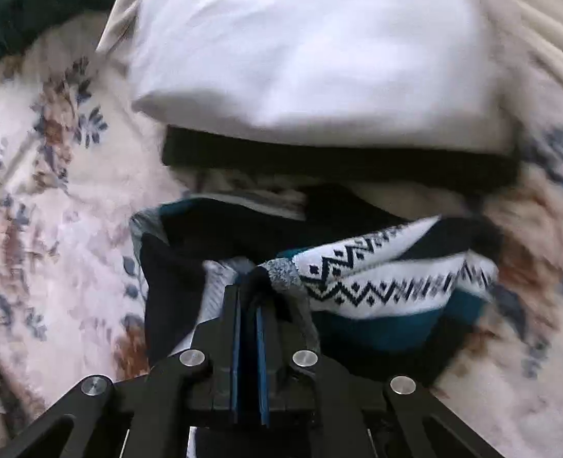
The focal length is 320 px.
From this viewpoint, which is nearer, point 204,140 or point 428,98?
point 428,98

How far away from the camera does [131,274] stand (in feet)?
1.227

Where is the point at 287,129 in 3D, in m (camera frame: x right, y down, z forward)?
(0.005, -0.066, 0.201)

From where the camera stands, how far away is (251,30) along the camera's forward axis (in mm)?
193

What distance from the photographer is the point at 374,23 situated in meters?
0.170

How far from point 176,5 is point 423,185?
10.29 inches

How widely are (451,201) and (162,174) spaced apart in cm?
30.9

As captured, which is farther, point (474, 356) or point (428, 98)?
point (474, 356)

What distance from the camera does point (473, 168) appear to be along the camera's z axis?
0.757 feet

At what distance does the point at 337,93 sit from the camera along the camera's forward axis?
0.184 metres

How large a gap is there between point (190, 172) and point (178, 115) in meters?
0.100

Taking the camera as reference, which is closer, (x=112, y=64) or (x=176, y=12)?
(x=176, y=12)

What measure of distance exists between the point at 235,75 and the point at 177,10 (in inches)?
3.57

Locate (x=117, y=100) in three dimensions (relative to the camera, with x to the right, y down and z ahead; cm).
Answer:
(-23.7, -18.7, 38.5)

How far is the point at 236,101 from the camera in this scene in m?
0.206

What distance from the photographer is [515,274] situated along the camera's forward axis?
23.3cm

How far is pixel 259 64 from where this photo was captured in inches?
7.69

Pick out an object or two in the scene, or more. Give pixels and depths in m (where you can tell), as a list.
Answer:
- zigzag-patterned hem [373, 276]
- white folded cloth [316, 34]: 0.183 m
- sweater [178, 276]
